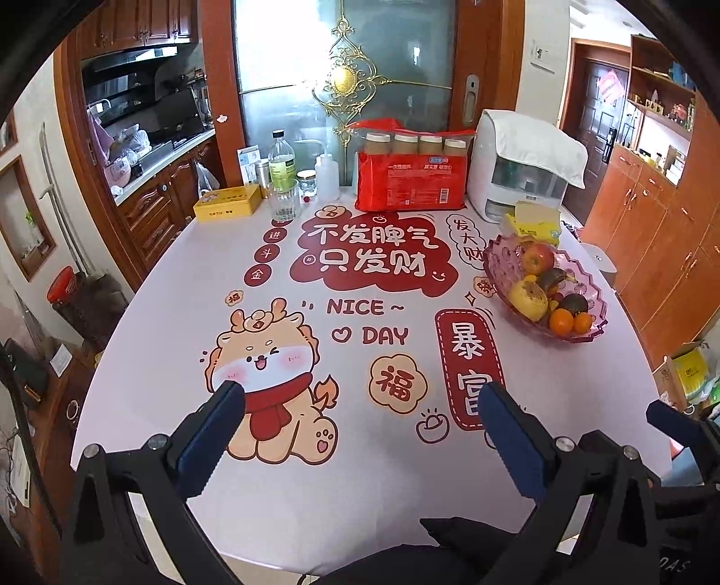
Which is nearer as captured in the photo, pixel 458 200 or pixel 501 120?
pixel 501 120

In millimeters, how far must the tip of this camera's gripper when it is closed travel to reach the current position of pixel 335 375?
256

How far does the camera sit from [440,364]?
386mm

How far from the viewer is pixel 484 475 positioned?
27.5 centimetres

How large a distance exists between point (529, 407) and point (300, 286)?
1.419 feet

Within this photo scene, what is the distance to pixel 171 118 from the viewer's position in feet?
4.757

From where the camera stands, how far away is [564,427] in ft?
0.987

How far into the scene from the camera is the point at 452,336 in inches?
16.51

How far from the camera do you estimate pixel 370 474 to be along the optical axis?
0.285 meters

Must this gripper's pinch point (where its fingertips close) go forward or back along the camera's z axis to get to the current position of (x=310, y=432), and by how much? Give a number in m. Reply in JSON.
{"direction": "forward", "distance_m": 0.190}

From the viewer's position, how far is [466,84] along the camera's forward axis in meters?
0.530

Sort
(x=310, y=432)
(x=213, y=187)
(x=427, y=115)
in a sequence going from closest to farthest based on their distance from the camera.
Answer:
1. (x=310, y=432)
2. (x=427, y=115)
3. (x=213, y=187)

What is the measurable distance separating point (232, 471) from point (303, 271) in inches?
14.56

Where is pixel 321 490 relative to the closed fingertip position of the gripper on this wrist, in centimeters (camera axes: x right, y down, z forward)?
(-4.2, 18.2, 14.1)

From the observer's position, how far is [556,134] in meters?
0.450

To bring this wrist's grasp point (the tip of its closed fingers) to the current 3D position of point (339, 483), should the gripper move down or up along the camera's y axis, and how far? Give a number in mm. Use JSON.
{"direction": "down", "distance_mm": 175}

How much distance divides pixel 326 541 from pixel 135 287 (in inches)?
60.42

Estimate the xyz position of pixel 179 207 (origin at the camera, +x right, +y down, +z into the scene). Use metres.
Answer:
(-1.183, -0.651, 1.471)

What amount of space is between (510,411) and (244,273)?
52.9 centimetres

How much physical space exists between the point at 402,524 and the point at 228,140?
37.95 inches

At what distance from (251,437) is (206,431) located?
0.284 meters

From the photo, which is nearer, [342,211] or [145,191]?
[342,211]

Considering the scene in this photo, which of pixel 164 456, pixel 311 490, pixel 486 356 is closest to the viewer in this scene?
pixel 164 456

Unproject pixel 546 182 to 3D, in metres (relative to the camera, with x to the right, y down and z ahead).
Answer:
(0.486, -0.319, 0.544)

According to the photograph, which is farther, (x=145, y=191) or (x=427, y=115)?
(x=145, y=191)

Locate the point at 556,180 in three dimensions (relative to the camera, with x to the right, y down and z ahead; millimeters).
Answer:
(519, -328, 532)

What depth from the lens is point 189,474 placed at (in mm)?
60
